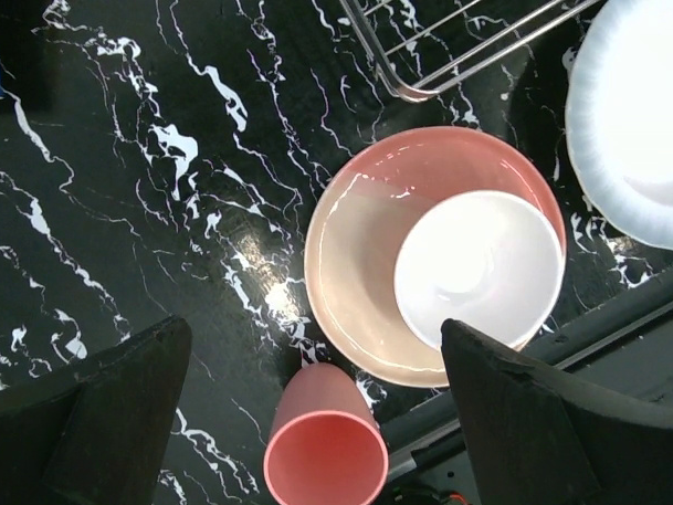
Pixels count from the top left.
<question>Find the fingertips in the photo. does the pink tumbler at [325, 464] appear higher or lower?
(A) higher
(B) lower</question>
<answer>(B)</answer>
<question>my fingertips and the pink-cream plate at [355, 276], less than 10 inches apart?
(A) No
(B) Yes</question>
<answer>(B)</answer>
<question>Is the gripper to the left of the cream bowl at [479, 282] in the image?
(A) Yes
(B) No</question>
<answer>(A)</answer>
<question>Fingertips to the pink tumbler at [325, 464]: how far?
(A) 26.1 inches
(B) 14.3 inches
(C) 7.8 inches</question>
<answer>(C)</answer>
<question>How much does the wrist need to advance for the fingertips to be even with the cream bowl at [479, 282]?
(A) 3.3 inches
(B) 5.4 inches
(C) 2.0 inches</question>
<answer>(B)</answer>
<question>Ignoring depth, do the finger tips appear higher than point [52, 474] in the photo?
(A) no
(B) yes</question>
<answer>(B)</answer>
